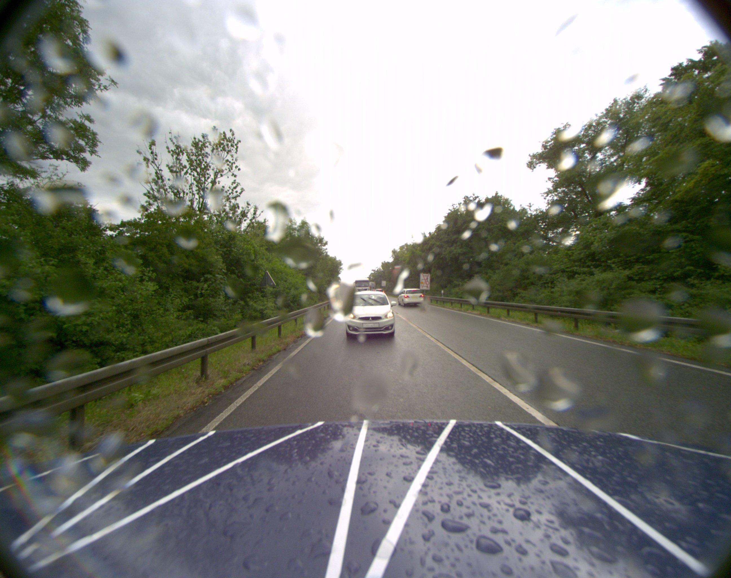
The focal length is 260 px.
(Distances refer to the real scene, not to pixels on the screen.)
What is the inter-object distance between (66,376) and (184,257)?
5.93 meters

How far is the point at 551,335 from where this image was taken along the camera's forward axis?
8.44 m

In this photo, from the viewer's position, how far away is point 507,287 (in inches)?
643

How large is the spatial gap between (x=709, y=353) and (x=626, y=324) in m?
1.39

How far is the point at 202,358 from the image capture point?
4.38 metres

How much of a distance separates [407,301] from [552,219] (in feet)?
55.7

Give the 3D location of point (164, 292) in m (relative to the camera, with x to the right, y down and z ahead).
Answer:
(-6.72, 0.01, 8.54)

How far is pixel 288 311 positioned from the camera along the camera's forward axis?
15037 mm

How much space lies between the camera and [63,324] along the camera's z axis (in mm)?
3884

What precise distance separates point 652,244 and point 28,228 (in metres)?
17.6

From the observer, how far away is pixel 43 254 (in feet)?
18.2

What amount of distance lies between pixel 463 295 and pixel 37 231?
969 inches

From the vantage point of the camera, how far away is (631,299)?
8.03m

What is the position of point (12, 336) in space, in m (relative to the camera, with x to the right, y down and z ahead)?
(-5.07, 0.63, 3.67)

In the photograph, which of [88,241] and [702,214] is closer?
[88,241]

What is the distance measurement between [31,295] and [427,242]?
33498 mm

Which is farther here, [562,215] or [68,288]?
[562,215]

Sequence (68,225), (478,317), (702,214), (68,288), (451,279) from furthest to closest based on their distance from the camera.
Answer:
(451,279)
(478,317)
(702,214)
(68,225)
(68,288)

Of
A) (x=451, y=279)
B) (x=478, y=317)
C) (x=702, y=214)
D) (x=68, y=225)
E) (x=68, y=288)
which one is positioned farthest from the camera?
(x=451, y=279)

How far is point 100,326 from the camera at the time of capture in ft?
13.7

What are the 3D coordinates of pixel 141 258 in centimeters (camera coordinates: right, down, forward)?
(-721, -108, 822)

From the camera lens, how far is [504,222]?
2271 centimetres
